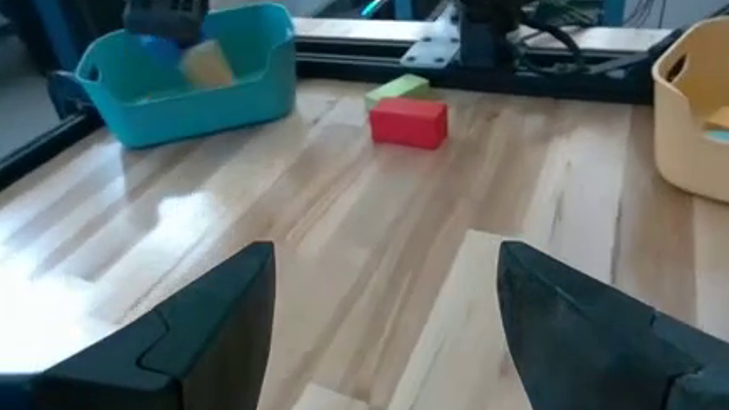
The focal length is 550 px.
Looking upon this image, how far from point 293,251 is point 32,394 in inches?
13.36

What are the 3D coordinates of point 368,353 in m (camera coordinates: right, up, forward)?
(0.002, -0.080, 0.299)

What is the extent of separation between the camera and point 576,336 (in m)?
0.080

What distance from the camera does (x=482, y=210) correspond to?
0.386m

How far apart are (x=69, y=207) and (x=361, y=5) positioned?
156.2 centimetres

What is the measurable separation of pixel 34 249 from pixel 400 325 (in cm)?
29.0

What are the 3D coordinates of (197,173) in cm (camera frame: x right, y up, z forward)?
(-14.6, 2.7, 46.7)

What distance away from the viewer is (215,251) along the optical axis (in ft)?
1.251

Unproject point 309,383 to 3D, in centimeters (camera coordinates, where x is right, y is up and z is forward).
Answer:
(-2.9, -9.3, 28.7)

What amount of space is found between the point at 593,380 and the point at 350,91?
1.679ft

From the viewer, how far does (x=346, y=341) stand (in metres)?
0.307

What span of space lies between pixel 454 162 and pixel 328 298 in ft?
0.550

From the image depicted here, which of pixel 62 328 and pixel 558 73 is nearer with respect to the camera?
pixel 62 328

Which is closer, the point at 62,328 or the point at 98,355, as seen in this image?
the point at 98,355

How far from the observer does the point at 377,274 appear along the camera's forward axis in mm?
346

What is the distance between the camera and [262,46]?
0.593m

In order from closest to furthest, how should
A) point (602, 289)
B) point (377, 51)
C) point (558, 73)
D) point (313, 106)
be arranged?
point (602, 289) < point (558, 73) < point (313, 106) < point (377, 51)

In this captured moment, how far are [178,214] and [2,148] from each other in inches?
103.94

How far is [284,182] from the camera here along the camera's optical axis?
44.1cm

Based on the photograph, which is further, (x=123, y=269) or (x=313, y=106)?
(x=313, y=106)

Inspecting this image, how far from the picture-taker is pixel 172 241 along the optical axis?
0.395m

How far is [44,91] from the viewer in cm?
301.5

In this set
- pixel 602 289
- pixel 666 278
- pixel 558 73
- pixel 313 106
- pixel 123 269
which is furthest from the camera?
pixel 313 106
